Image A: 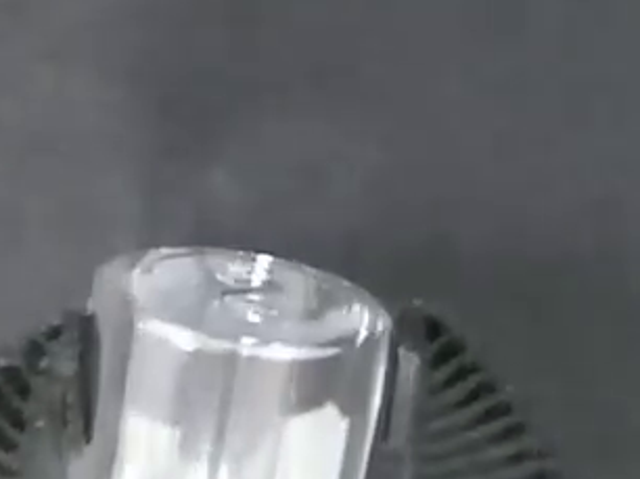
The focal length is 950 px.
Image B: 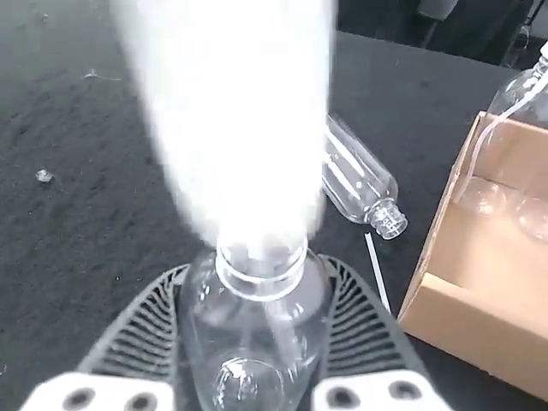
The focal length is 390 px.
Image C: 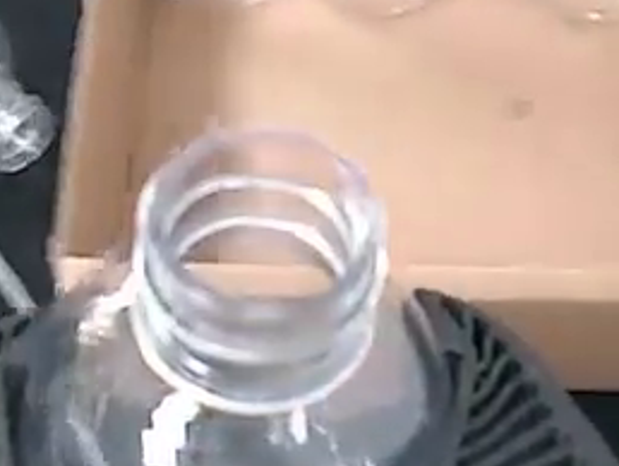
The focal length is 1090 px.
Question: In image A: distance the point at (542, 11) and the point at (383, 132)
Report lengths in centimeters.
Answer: 3.0

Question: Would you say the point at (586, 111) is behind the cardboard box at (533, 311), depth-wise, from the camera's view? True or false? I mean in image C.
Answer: true

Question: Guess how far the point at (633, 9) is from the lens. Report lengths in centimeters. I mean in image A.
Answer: 15.6

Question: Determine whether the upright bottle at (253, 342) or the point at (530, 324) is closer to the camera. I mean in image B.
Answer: upright bottle at (253, 342)

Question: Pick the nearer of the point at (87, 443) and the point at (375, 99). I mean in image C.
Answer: point at (87, 443)

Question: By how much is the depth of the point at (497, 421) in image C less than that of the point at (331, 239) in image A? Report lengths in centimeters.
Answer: 5.2

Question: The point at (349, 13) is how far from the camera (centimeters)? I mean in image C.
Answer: 27.2

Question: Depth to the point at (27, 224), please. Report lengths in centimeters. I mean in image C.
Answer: 25.3

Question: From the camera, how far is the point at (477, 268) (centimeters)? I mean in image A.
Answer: 16.2

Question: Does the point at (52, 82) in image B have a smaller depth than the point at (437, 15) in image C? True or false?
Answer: false

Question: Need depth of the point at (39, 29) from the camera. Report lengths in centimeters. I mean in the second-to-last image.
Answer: 39.7

